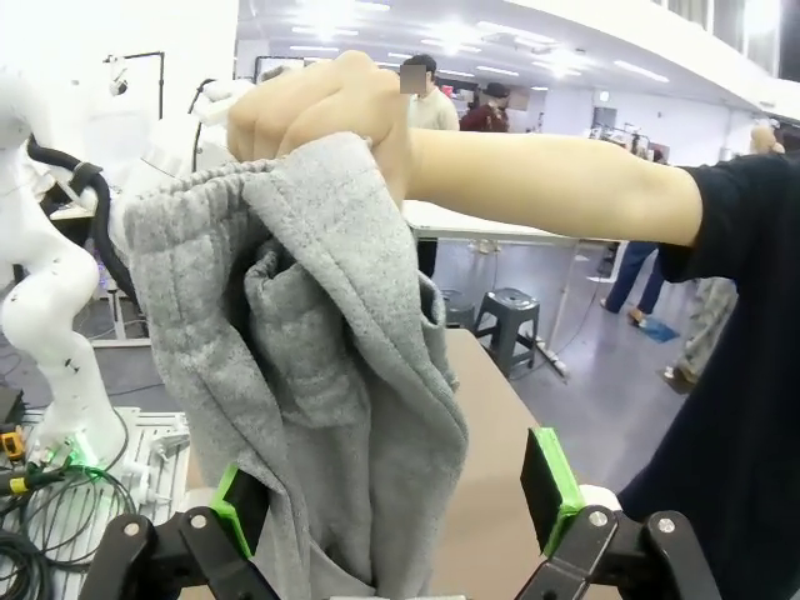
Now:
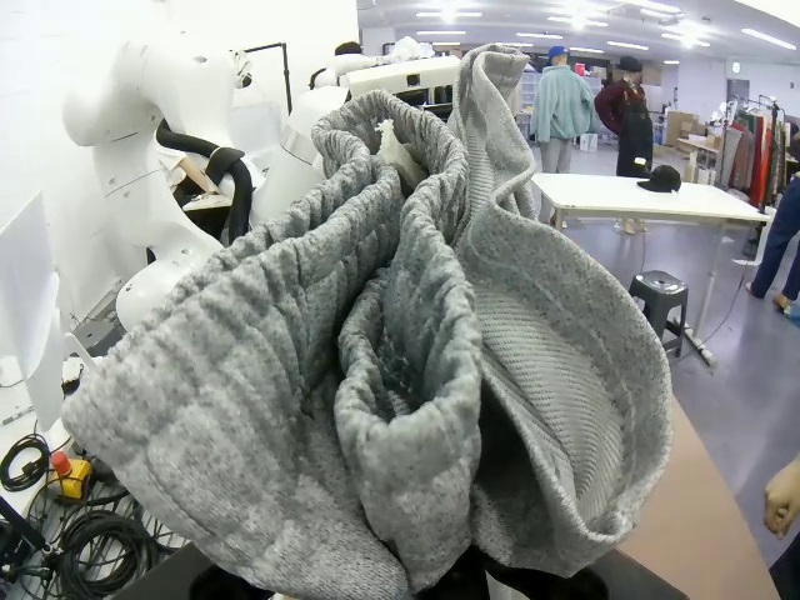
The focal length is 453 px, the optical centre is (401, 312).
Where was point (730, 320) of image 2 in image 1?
[583, 334]
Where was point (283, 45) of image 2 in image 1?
[161, 54]
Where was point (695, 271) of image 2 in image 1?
[547, 289]
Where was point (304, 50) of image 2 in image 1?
[182, 62]
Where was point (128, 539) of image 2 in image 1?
[18, 555]
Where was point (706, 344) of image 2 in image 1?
[559, 356]
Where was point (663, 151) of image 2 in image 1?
hidden
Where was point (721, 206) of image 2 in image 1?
hidden
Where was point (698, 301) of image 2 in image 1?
[550, 316]
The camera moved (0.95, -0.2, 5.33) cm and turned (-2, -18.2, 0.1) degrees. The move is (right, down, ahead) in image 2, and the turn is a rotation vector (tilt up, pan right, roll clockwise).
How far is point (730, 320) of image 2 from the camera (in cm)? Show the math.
In image 1: (583, 334)
Lens distortion: too large to triangulate
Depth ≈ 240.5 cm
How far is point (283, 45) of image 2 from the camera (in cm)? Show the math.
In image 1: (161, 54)
Lens distortion: too large to triangulate
Depth ≈ 213.4 cm
